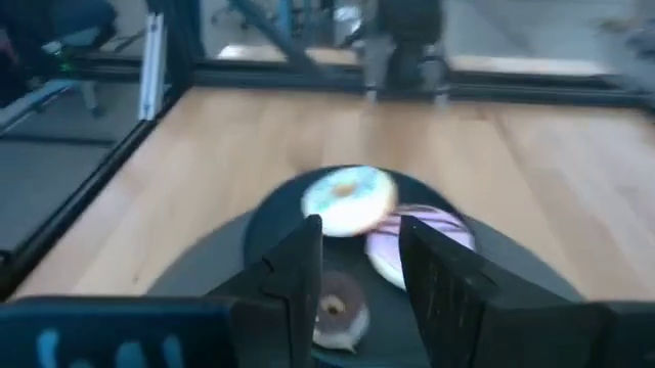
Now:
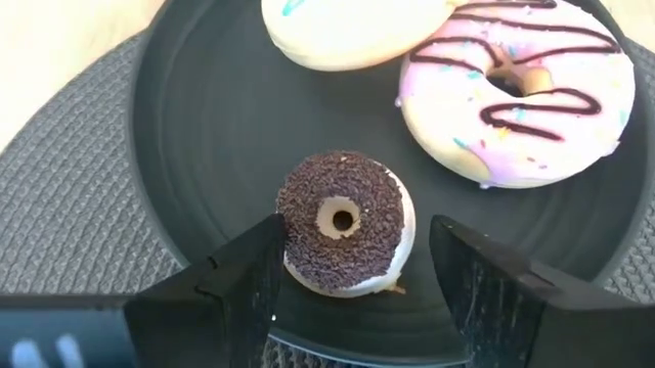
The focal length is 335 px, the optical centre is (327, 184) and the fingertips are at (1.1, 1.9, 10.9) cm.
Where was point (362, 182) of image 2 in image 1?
[345, 283]
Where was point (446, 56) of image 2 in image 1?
[390, 231]
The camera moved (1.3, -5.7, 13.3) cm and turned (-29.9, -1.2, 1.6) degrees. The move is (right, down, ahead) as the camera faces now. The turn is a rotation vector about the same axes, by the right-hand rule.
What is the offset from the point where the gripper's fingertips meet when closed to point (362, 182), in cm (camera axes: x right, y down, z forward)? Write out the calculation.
Same point in image 1: (345, 283)
Lens distortion: small
Without the rotation = (345, 283) rotated by (29.9, 1.2, -1.6) degrees = (352, 103)
Disparity in y = 103 − 182 = -79 px
Pixels from centre = 103 − 184 = -81 px
Depth = (focal length × move down − pixels from centre × move ahead) / disparity = (335 × (-5.7) − (-81) × 13.3) / (-79) = (-1909.5 − (-1077.3)) / (-79) = -832.2 / (-79) = 10.5 cm
Right of the camera = (x − centre x) × depth / focal length = (362 − 327) × 10.5 / 335 = 1.1 cm
Down from the camera = (y − centre y) × depth / focal length = (182 − 184) × 10.5 / 335 = -0.1 cm
From the fingertips = (right, down, depth) − fingertips = (1.1, -0.1, 10.5) − (1.1, 1.9, 10.9) = (0.0, -2.0, -0.4) cm
If I closed now, would that point be between the fingertips? no
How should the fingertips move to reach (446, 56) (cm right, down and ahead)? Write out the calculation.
Same point in image 1: (390, 231)
Lens distortion: small
Without the rotation = (390, 231) rotated by (29.9, 1.2, -1.6) degrees = (401, 47)
Disparity in x = 401 − 446 = -45 px
Pixels from centre = 401 − 327 = 74 px
Depth = (focal length × move right − pixels from centre × move ahead) / disparity = (335 × 1.3 − 74 × 13.3) / (-45) = (435.5 − 984.2) / (-45) = -548.7 / (-45) = 12.2 cm
Right of the camera = (x − centre x) × depth / focal length = (446 − 327) × 12.2 / 335 = 4.3 cm
Down from the camera = (y − centre y) × depth / focal length = (56 − 184) × 12.2 / 335 = -4.7 cm
From the fingertips = (right, down, depth) − fingertips = (4.3, -4.7, 12.2) − (1.1, 1.9, 10.9) = (3.2, -6.6, 1.3) cm
If I closed now, would that point be between the fingertips? no
